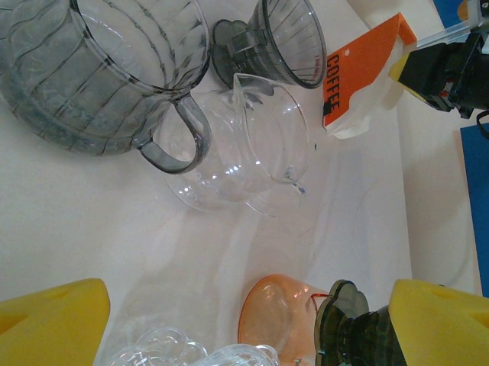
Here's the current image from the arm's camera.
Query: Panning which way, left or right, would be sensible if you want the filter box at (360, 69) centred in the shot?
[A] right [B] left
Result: A
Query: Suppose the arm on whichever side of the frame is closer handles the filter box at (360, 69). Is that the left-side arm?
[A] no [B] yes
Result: A
